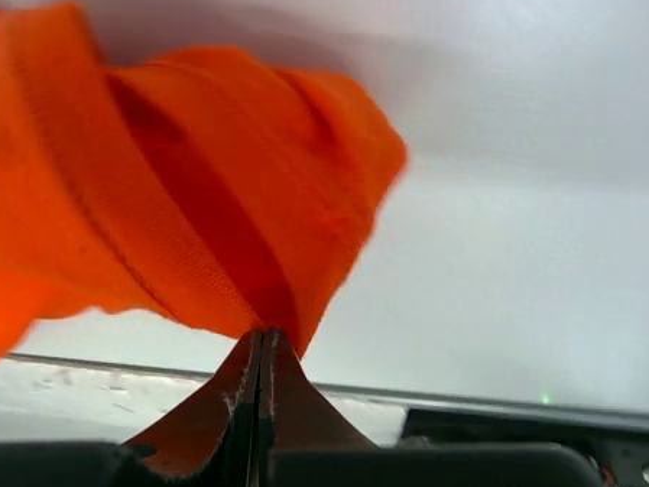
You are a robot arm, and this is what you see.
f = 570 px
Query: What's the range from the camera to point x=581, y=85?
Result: 210 mm
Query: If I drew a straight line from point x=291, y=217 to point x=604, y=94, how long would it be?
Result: 130 mm
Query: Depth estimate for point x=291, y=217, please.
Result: 156 mm
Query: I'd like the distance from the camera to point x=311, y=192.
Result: 159 mm
